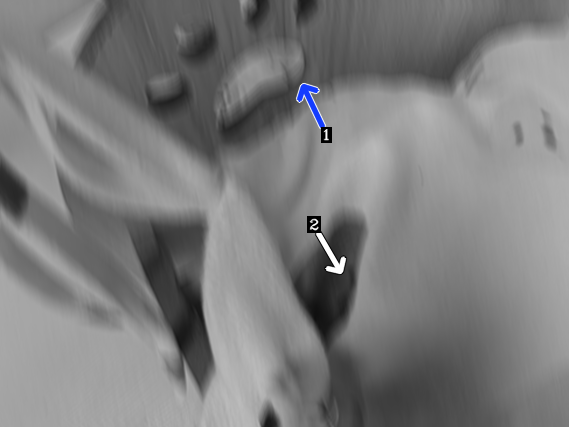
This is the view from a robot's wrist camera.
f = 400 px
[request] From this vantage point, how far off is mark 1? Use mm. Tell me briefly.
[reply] Around 177 millimeters.
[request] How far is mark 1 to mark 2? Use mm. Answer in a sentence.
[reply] It comes to 100 millimeters.
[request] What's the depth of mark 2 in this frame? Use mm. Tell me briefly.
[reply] Roughly 110 millimeters from the viewpoint.
